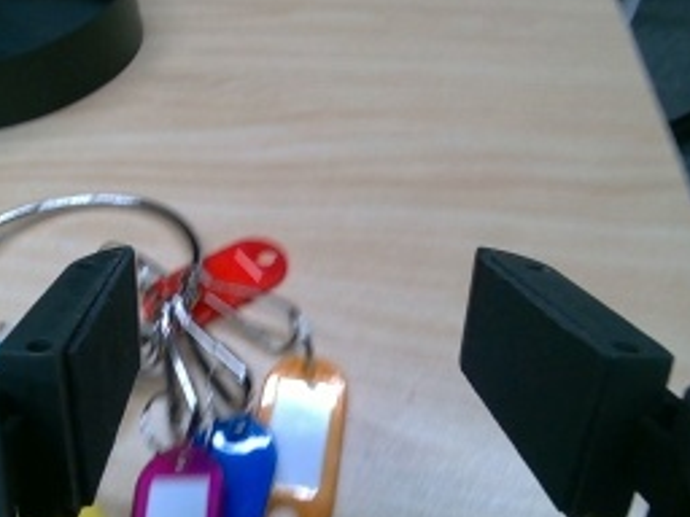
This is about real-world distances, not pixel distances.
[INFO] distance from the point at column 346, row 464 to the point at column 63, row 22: 28 cm
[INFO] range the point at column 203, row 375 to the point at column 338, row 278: 5 cm
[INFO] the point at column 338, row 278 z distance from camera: 18 cm
